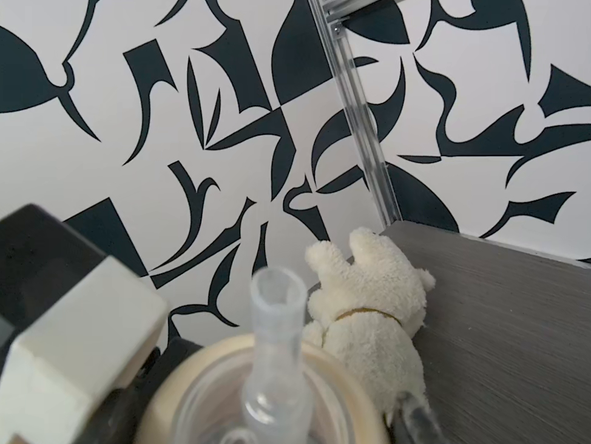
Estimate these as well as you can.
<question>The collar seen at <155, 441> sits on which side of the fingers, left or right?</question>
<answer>left</answer>
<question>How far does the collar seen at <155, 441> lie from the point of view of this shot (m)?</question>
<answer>about 0.083 meters</answer>
